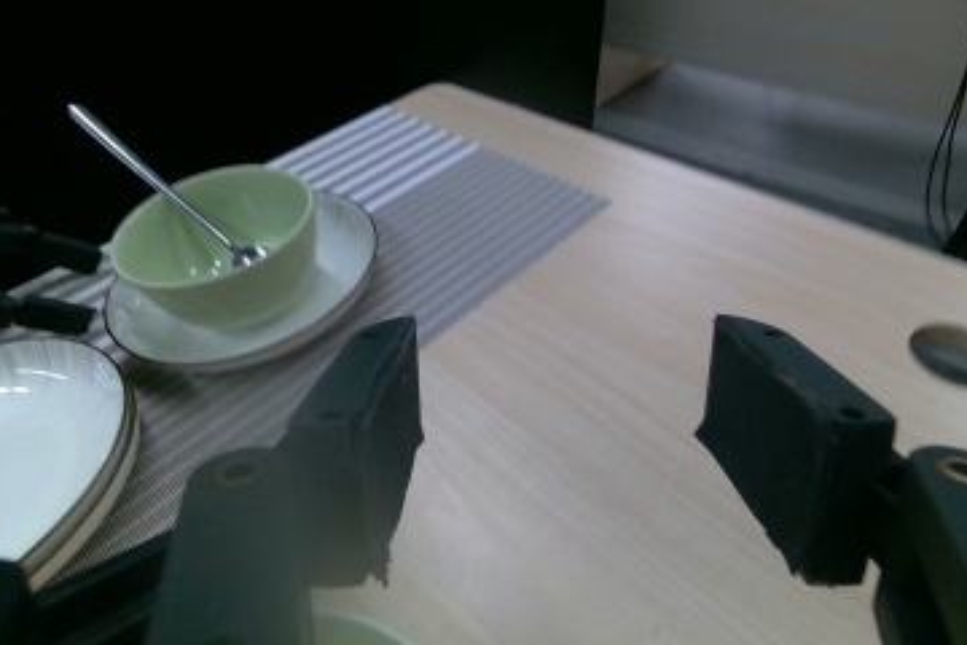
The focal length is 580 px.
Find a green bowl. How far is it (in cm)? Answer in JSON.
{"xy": [170, 256], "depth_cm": 38.9}
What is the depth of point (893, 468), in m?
0.069
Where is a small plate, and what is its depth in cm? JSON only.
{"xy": [189, 348], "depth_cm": 36.9}
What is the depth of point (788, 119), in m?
1.807
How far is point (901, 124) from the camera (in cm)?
171.7
